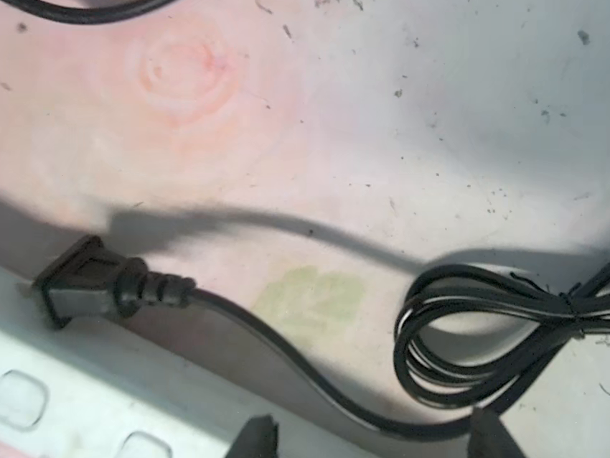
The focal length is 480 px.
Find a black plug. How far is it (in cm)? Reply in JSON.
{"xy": [97, 283], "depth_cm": 15.0}
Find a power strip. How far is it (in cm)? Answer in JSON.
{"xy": [20, 447], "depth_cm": 14.9}
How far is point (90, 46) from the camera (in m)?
0.169
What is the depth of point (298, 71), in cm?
17.0
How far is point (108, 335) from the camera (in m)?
0.166
